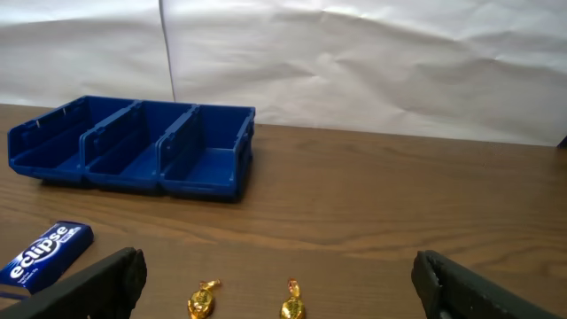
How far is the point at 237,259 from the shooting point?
1.003ft

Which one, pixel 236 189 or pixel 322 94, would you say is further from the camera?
pixel 322 94

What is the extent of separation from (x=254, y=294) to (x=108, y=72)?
0.55 metres

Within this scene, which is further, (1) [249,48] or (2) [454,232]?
(1) [249,48]

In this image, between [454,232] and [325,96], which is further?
[325,96]

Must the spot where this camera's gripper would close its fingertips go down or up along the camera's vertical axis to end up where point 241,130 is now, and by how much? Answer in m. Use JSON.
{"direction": "up", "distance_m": 0.073}

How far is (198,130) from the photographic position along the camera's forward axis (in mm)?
459

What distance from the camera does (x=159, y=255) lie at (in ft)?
1.00

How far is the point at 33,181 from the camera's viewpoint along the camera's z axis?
406 millimetres

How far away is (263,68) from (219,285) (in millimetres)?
401

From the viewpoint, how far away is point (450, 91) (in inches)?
21.49

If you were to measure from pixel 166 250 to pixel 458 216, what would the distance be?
366mm

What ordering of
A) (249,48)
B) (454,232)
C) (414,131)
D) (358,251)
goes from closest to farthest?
(358,251)
(454,232)
(249,48)
(414,131)

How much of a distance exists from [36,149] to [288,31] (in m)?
0.42

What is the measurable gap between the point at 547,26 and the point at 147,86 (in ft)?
2.38

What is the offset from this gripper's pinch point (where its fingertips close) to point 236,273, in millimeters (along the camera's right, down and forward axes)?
(-45, 81, 191)

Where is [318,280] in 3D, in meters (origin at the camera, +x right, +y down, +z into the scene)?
(0.036, 0.117, 0.287)

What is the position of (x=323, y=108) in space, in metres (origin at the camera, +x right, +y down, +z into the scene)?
(0.083, -0.107, 0.580)

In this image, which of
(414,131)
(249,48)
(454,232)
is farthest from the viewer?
(414,131)

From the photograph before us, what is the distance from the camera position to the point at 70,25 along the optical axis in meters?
0.55

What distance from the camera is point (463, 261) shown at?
0.32 meters

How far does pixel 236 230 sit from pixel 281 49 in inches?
13.60

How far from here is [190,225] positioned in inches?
13.60

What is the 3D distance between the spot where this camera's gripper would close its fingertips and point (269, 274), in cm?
20.9

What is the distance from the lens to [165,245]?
315 millimetres

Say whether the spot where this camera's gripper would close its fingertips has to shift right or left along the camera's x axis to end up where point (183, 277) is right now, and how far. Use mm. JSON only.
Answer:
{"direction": "left", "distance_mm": 96}

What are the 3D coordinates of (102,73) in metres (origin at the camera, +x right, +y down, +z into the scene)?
(-0.366, -0.180, 0.587)
